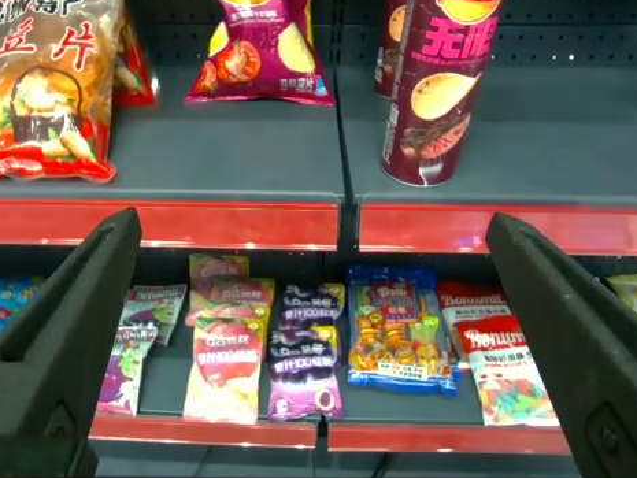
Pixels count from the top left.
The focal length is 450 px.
sensor-to-maroon can @ (441, 81) distance:
34.2 centimetres
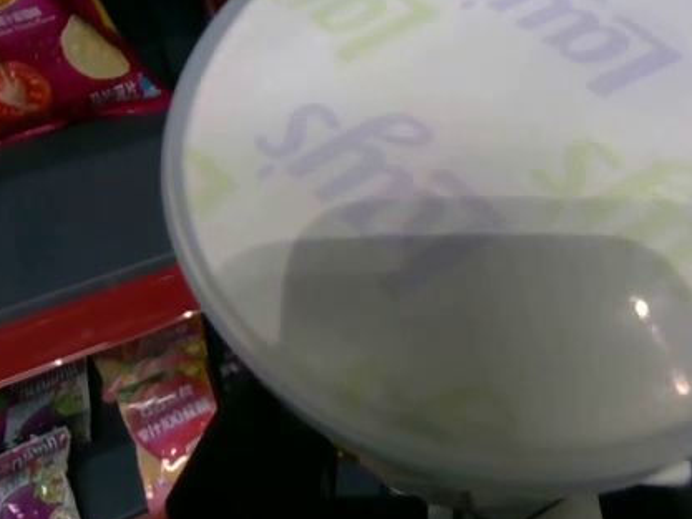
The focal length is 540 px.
sensor-to-spot at pixel (136, 388) distance:
73.5 centimetres
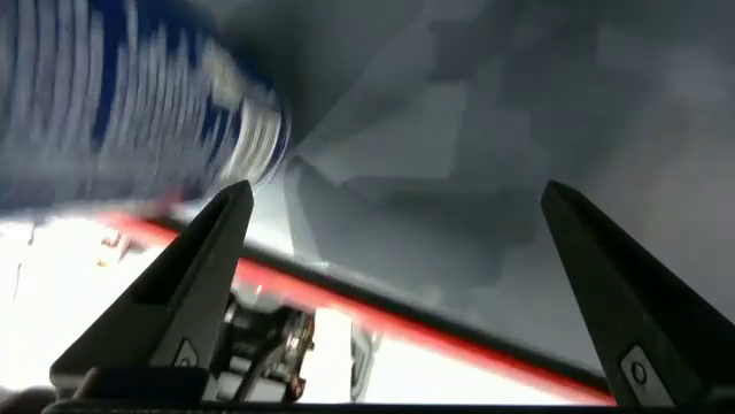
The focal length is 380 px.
sensor-to-spot at pixel (541, 317) distance:
16.6 centimetres
